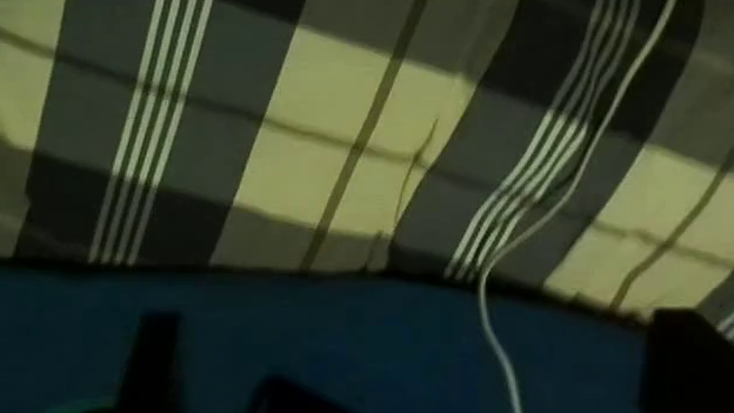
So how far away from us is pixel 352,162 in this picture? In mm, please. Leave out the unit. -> 670
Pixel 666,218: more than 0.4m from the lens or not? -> yep
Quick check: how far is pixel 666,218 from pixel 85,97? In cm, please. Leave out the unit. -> 47.6
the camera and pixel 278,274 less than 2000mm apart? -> yep
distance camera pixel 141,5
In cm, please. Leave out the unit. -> 57.8
